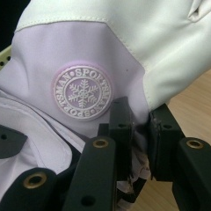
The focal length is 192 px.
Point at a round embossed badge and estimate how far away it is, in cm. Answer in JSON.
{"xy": [82, 93], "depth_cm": 8.6}
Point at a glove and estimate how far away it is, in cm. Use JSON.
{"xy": [116, 48], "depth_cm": 8.1}
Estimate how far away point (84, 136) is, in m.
0.095
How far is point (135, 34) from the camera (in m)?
0.080
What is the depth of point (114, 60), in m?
0.083
